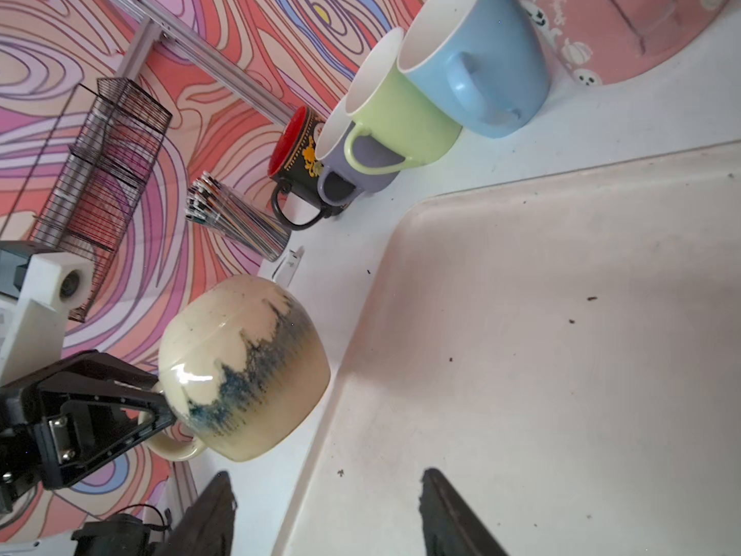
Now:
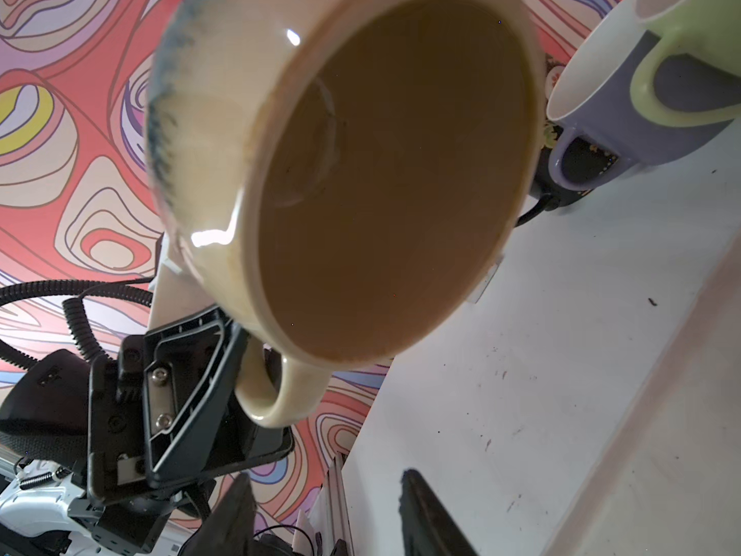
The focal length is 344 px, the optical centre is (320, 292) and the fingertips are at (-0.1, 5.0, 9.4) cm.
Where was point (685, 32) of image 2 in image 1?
[363, 126]
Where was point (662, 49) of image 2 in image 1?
[355, 132]
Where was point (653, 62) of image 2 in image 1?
[351, 138]
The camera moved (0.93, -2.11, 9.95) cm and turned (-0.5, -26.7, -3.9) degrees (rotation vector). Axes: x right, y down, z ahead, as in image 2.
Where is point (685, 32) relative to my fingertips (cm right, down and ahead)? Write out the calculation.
Same point in image 1: (363, 126)
Lens distortion: small
With the camera's turn undone = (363, 126) rotated by (0.5, 26.7, 3.9) degrees = (566, 98)
Disparity in x = 566 - 685 = -119 px
Pixels from centre = 566 - 320 = 246 px
Depth = (focal length · move right - pixels from centre · move ahead) / disparity = (344 · 0.93 - 246 · 9.95) / (-119) = (319.92 - 2447.7) / (-119) = -2127.78 / (-119) = 17.9 cm
Right of the camera ≈ 19.1 cm
Down from the camera ≈ -12.7 cm
From the fingertips = (right, down, depth) - fingertips = (19.1, -12.7, 17.9) - (-0.1, 5.0, 9.4) = (19.2, -17.7, 8.5) cm
Would the fingertips close on that exact spot? no
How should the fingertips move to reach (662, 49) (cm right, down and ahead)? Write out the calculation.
Same point in image 1: (355, 132)
Lens distortion: small
With the camera's turn undone = (355, 132) rotated by (0.5, 26.7, 3.9) degrees = (554, 107)
Disparity in x = 554 - 662 = -108 px
Pixels from centre = 554 - 320 = 234 px
Depth = (focal length · move right - pixels from centre · move ahead) / disparity = (344 · 0.93 - 234 · 9.95) / (-108) = (319.92 - 2328.3) / (-108) = -2008.38 / (-108) = 18.6 cm
Right of the camera ≈ 18.6 cm
Down from the camera ≈ -12.4 cm
From the fingertips = (right, down, depth) - fingertips = (18.6, -12.4, 18.6) - (-0.1, 5.0, 9.4) = (18.7, -17.4, 9.2) cm
Would the fingertips close on that exact spot? no
